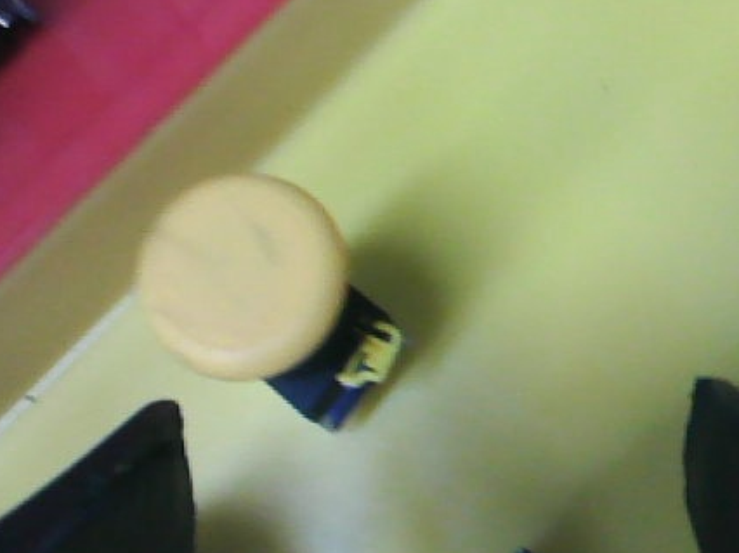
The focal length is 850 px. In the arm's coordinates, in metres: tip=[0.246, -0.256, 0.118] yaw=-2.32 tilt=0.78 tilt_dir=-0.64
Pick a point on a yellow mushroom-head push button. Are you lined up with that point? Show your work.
Yellow mushroom-head push button: at (247, 293)
Going straight down, the gripper lands at: (495, 520)
Error right in the image ≈ -0.037 m
Error up in the image ≈ 0.032 m
Image right, in the arm's axes = (cos(yaw), sin(yaw)) = (cos(-2.32), sin(-2.32)) = (-0.681, -0.732)
Image up, in the arm's axes = (-sin(yaw), cos(yaw)) = (0.732, -0.681)
Move = error right × image right + error up × image up = -0.037 × (-0.681, -0.732) + 0.032 × (0.732, -0.681) = (0.049, 0.005) m
Goal = tip + move = (0.246, -0.256) + (0.049, 0.005) = (0.295, -0.251) m
Distance to move = √(0.049² + 0.005²) = 0.049 m
Lined up (within 0.02 m)? 0.049 ≥ 0.02, so no
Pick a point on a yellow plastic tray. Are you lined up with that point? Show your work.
Yellow plastic tray: at (628, 103)
Going straight down, the gripper lands at: (495, 520)
Error right in the image ≈ 0.043 m
Error up in the image ≈ 0.107 m
Image right, in the arm's axes = (cos(yaw), sin(yaw)) = (cos(-2.32), sin(-2.32)) = (-0.681, -0.732)
Image up, in the arm's axes = (-sin(yaw), cos(yaw)) = (0.732, -0.681)
Move = error right × image right + error up × image up = 0.043 × (-0.681, -0.732) + 0.107 × (0.732, -0.681) = (0.049, -0.104) m
Goal = tip + move = (0.246, -0.256) + (0.049, -0.104) = (0.295, -0.360) m
Distance to move = √(0.049² + (-0.104)²) = 0.115 m
Lined up (within 0.02 m)? 0.115 ≥ 0.02, so no
